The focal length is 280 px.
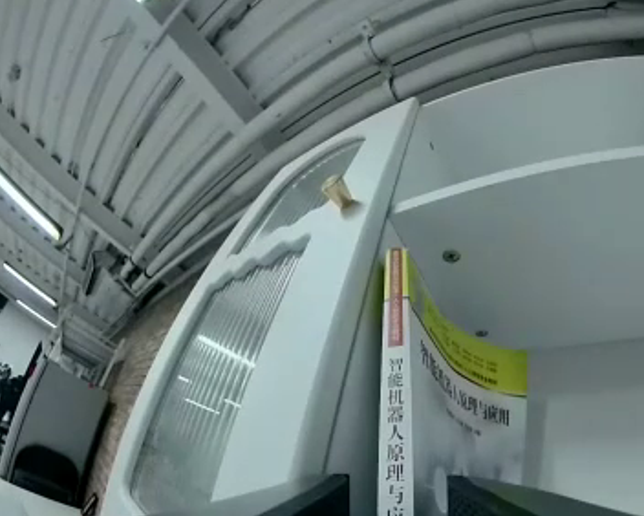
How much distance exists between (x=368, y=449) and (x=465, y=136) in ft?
1.578

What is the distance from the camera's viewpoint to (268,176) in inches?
56.28

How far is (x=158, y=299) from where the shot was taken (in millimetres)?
2788

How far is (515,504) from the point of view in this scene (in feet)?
0.142

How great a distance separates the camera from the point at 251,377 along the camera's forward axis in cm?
15.5

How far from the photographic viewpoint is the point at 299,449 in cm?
9.9

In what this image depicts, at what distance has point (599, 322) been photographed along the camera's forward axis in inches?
7.86

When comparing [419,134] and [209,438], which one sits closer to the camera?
[209,438]

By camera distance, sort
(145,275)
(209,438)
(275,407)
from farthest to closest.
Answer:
(145,275), (209,438), (275,407)

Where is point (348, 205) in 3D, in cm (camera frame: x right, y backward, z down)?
(2.1, -23.6, -4.3)

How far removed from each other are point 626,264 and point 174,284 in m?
2.932

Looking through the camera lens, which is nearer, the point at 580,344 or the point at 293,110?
the point at 580,344

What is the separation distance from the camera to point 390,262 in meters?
0.175

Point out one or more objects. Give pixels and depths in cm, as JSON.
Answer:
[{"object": "thin book", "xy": [396, 467], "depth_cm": 9.0}]

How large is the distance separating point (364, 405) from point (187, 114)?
2133 mm

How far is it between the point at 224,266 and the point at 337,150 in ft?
0.847

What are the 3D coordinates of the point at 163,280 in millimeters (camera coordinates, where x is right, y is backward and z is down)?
(-1654, -2875, 169)

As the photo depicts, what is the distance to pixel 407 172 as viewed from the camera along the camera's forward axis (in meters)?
0.280
